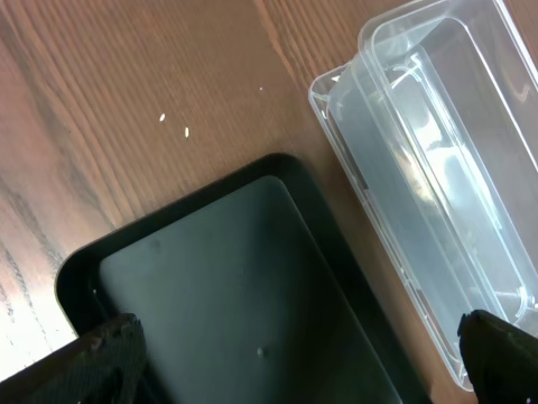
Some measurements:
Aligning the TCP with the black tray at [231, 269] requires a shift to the left.
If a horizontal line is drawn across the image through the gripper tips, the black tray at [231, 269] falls above it.
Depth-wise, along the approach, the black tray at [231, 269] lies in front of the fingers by 16.8 cm.
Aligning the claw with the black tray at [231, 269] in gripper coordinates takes 5.4 cm to the left and 10.5 cm down.
